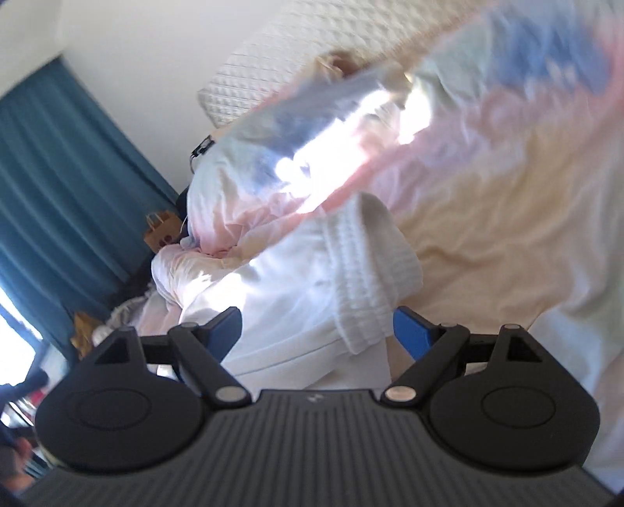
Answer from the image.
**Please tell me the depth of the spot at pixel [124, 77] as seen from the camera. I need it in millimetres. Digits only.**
1233

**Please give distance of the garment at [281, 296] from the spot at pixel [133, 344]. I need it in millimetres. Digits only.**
210

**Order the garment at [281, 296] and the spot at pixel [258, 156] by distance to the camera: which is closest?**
garment at [281, 296]

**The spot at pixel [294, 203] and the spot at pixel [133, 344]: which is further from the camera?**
spot at pixel [294, 203]

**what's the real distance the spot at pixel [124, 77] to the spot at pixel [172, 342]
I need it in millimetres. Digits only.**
1891

